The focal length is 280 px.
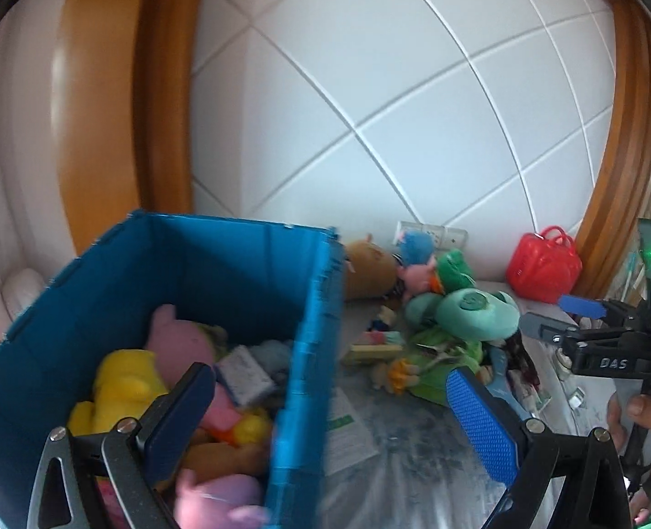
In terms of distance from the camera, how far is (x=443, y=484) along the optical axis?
356 millimetres

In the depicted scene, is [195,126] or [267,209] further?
[267,209]

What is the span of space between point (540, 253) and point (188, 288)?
1.070m

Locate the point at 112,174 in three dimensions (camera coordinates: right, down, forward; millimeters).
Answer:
(-524, -234, 522)

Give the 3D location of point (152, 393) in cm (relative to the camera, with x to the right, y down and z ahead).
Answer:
(-21.1, 15.3, 26.7)

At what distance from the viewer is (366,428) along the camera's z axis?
45.2 cm

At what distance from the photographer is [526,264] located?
0.823m

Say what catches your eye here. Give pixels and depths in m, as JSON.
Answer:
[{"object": "red plastic basket", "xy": [544, 268], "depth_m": 0.780}, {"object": "yellow plush", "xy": [123, 378], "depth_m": 0.271}, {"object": "small grey box", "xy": [242, 378], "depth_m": 0.406}, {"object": "mint-green plush", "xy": [474, 309], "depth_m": 0.474}, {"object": "blue bin", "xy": [310, 341], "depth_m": 0.246}]

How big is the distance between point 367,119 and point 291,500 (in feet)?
2.542

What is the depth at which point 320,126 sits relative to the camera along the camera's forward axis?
0.676m

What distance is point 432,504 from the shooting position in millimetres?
324

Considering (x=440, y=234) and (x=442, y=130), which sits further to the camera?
(x=440, y=234)

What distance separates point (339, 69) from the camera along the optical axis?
592mm

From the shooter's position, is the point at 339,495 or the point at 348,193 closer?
the point at 339,495

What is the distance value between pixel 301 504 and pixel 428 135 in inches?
32.80

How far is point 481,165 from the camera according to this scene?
752 mm

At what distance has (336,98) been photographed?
63.7 cm

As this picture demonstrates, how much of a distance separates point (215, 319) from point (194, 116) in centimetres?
53.1
